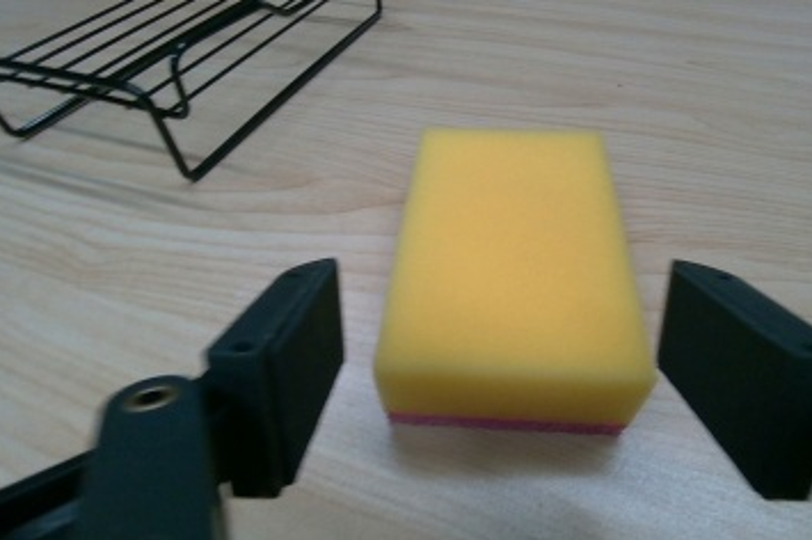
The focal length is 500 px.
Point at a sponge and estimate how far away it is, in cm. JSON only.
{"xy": [513, 348], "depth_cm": 12.7}
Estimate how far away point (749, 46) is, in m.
0.300
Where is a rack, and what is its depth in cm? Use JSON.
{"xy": [149, 51], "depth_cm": 29.5}
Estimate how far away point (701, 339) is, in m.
0.086
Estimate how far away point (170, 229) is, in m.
0.200
